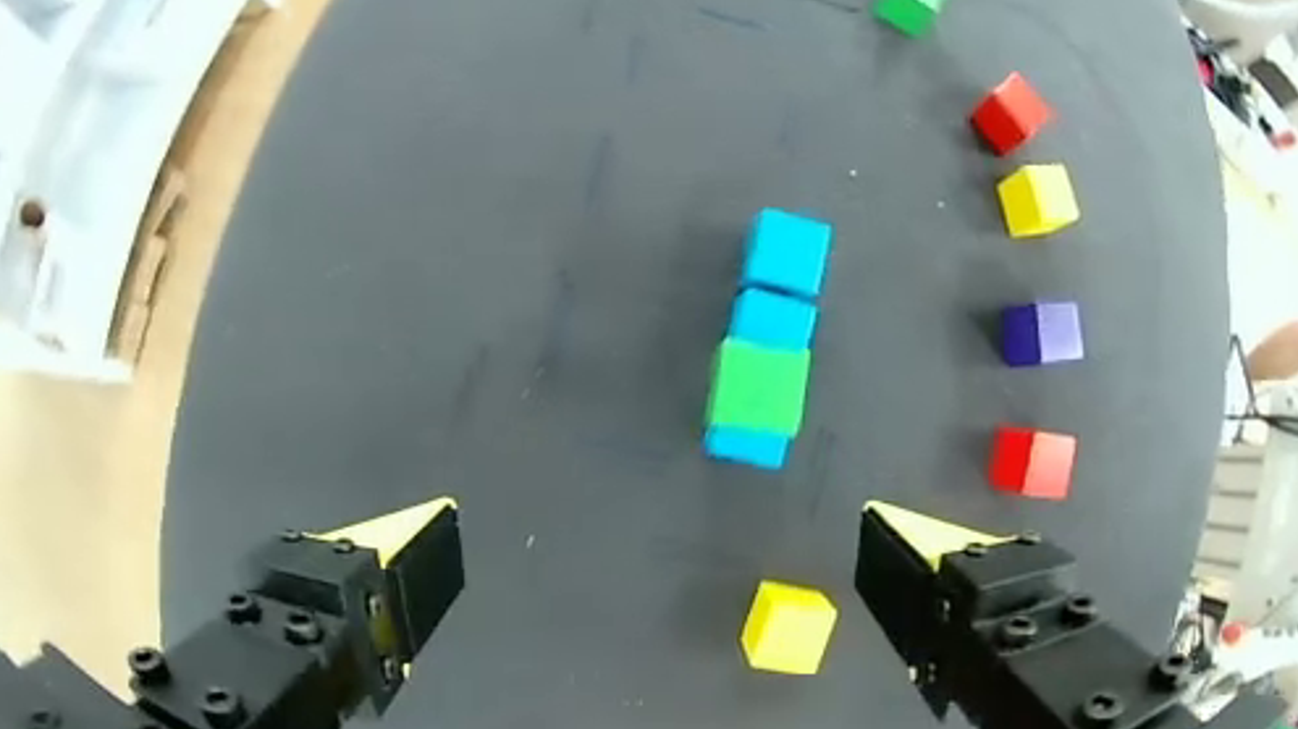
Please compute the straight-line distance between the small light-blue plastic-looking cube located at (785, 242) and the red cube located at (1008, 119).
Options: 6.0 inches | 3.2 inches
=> 6.0 inches
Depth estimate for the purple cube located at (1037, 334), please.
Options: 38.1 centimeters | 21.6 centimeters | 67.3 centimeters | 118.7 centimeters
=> 21.6 centimeters
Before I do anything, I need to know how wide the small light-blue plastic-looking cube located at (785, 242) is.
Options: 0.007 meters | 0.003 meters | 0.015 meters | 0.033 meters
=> 0.033 meters
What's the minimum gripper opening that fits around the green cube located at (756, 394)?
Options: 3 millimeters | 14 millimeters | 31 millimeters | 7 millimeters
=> 31 millimeters
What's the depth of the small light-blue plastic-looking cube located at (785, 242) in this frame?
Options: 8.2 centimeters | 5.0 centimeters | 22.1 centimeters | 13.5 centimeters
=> 22.1 centimeters
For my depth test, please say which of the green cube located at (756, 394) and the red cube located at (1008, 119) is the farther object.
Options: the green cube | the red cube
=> the red cube
